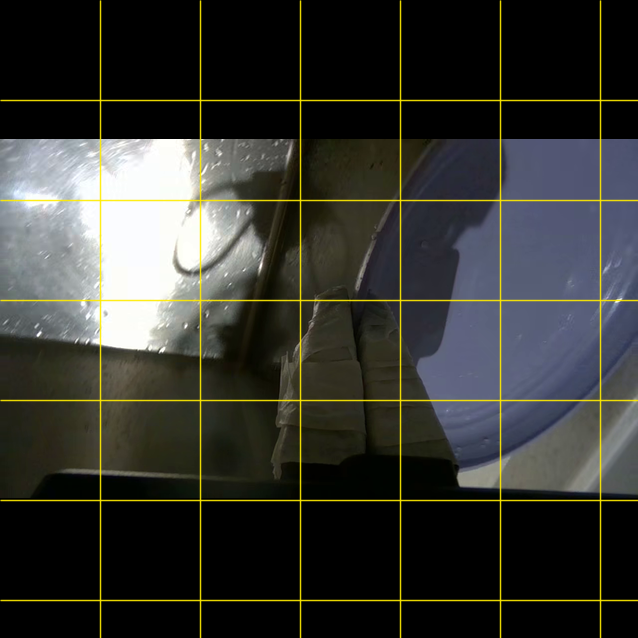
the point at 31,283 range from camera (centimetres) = 29.6
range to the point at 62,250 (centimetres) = 29.3
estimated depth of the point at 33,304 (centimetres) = 30.5
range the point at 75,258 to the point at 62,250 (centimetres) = 1.1
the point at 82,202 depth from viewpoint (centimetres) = 28.4
